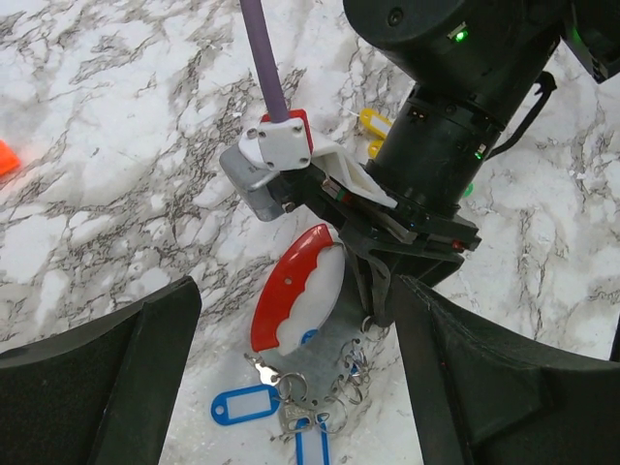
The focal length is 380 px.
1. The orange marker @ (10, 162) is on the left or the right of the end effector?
For the orange marker @ (10, 162), it's left.
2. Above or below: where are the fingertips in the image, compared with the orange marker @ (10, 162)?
In the image, the fingertips are below the orange marker @ (10, 162).
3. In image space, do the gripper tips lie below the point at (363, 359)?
No.
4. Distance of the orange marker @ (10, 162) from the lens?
Close to 30.0 cm.
